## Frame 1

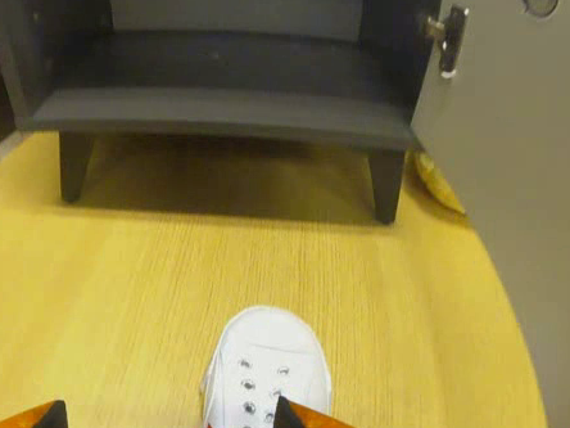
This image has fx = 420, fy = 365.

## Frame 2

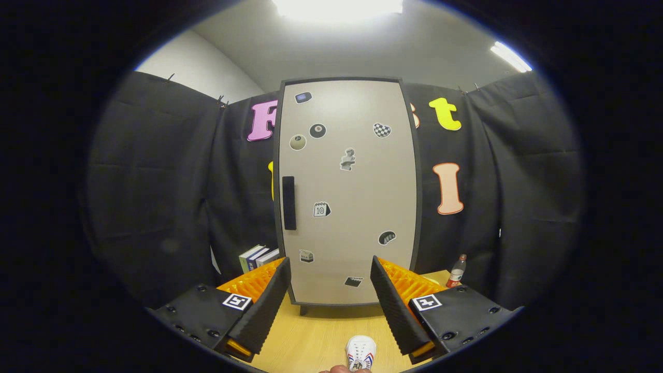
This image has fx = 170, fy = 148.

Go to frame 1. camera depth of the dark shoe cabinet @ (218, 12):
0.519 metres
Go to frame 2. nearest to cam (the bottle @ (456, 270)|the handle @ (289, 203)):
The handle
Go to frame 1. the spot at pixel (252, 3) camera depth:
0.513 metres
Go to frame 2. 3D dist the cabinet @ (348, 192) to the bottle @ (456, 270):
0.682 metres
